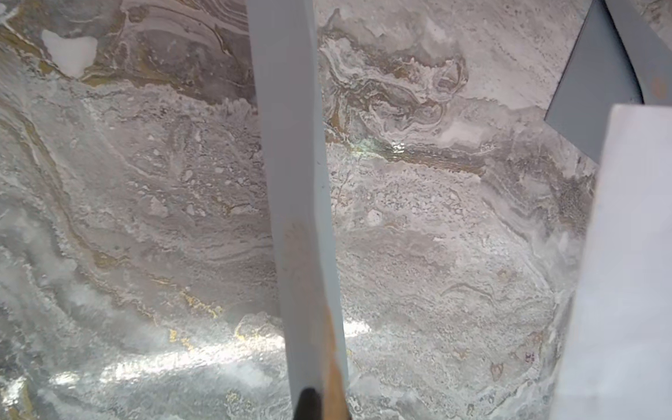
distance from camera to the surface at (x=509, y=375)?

32.4 cm

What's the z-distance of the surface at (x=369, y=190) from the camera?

24.1 cm

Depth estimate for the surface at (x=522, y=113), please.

28.0 cm

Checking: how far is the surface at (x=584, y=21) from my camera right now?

28.8 cm

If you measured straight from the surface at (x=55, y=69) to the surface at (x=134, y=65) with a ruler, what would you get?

3.2 cm

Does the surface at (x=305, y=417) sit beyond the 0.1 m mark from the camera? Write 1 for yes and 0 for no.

0

